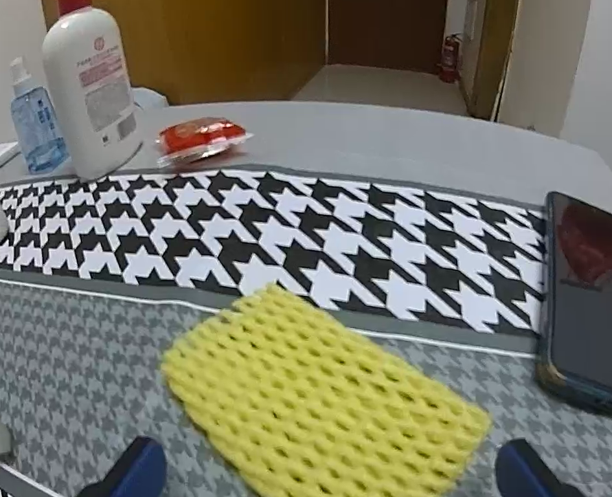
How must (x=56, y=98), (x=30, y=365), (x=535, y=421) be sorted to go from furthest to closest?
(x=56, y=98) → (x=30, y=365) → (x=535, y=421)

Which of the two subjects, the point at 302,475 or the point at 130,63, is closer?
the point at 302,475

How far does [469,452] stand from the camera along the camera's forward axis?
0.358 feet

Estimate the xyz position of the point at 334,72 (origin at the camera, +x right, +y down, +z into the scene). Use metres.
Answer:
(0.228, -1.594, 3.303)

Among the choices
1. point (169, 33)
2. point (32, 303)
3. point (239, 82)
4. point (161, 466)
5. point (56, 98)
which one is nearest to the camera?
point (161, 466)

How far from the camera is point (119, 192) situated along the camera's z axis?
0.28m

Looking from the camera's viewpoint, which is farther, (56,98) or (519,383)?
(56,98)

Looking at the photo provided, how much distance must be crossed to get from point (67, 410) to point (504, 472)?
0.563 ft

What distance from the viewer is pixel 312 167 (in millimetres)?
284

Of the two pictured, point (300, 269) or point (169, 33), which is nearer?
point (300, 269)

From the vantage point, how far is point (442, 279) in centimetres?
19.2

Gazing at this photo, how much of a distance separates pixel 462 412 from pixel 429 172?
0.20 meters

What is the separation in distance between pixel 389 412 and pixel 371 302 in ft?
0.21

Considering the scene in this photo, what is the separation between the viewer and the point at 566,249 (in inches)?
7.50

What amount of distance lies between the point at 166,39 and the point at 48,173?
112.6 cm

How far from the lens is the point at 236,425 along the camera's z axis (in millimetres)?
123

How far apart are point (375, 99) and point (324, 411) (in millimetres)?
2834

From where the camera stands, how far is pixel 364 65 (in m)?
3.48

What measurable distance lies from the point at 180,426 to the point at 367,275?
4.44 inches

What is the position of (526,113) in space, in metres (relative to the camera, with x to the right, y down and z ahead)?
(0.831, -0.567, 1.315)

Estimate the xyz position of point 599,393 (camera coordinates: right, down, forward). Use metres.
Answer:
(0.121, 0.054, 0.122)

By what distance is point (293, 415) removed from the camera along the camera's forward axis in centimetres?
12.4

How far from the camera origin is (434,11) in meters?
2.97
